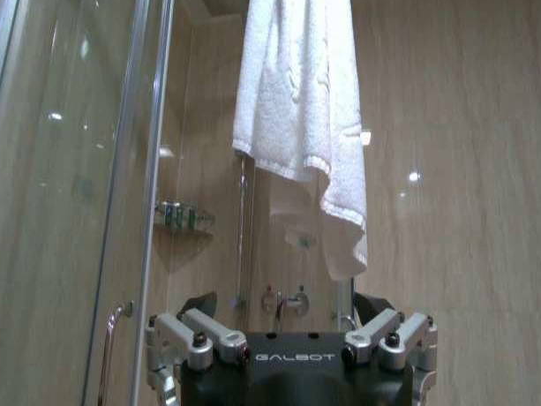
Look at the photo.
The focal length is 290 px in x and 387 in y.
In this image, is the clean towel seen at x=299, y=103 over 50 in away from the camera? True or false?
False.

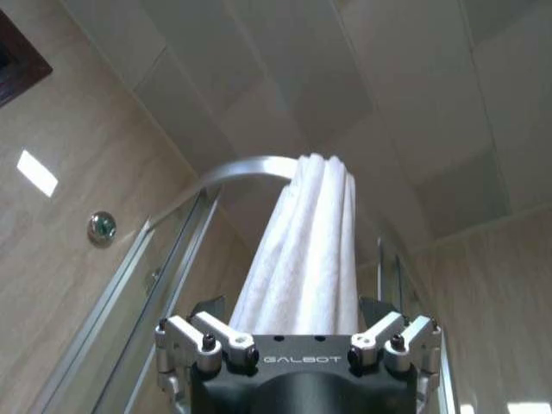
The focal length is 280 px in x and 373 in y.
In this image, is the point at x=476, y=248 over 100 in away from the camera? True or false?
False.

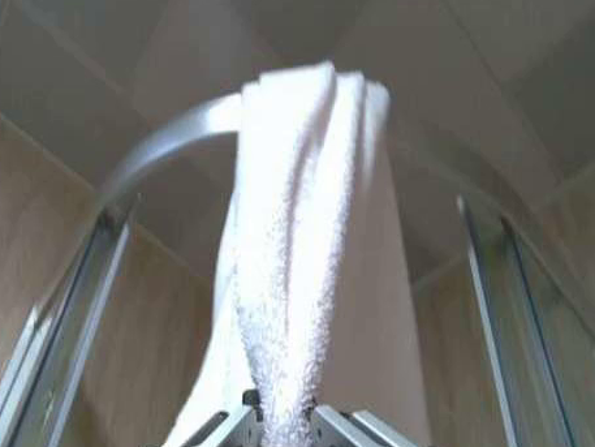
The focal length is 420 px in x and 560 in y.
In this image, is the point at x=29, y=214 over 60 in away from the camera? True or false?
False.

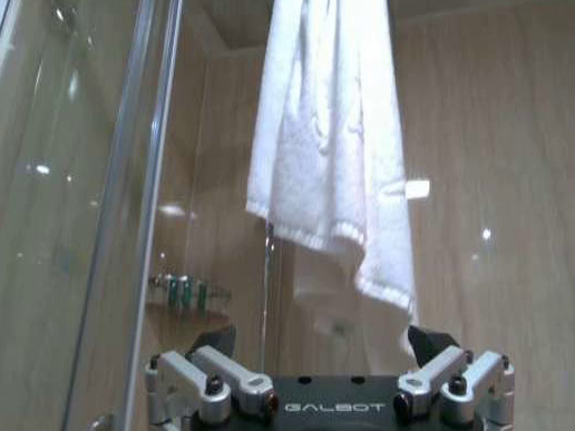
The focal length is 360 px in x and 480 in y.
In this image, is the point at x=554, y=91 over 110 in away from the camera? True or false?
False.

